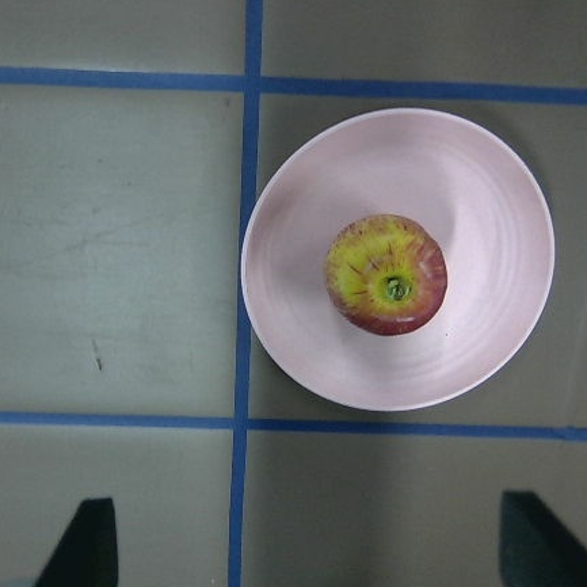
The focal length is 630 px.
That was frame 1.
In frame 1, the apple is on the right.
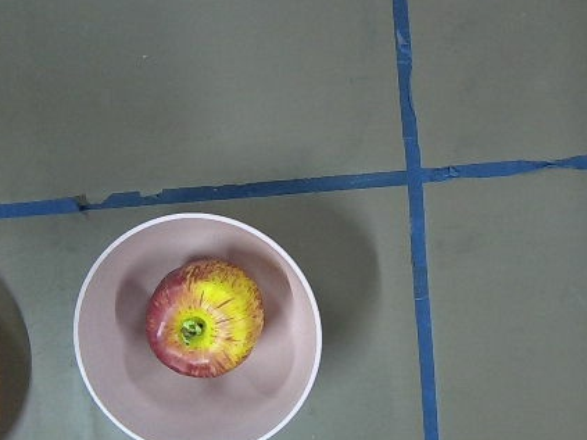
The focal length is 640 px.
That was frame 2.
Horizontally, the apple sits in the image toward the left.
